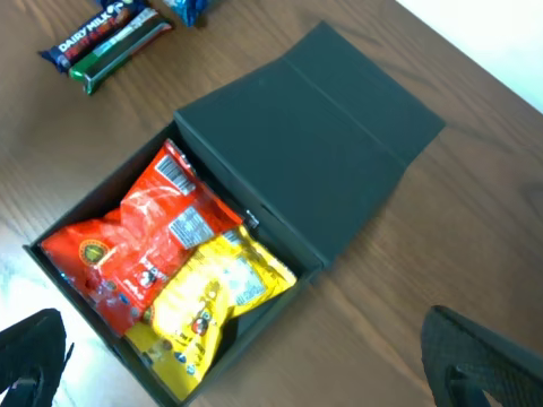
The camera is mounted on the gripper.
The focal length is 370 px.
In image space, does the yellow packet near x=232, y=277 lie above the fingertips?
Yes.
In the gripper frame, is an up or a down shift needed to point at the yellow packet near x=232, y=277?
Down.
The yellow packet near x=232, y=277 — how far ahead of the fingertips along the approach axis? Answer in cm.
21.8 centimeters.
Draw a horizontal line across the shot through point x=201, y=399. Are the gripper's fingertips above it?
Yes.
